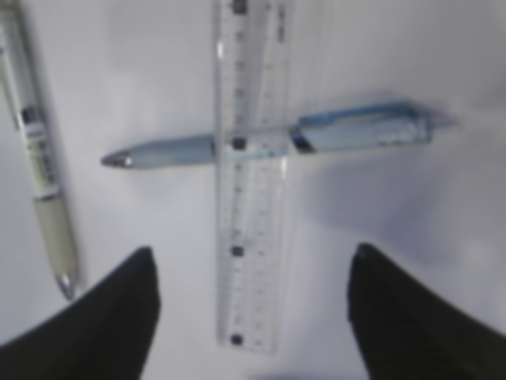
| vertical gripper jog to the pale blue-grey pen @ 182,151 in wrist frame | up: 1.3 cm |
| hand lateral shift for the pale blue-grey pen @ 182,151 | left: 2.9 cm |
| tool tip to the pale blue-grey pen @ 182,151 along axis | 5.8 cm |
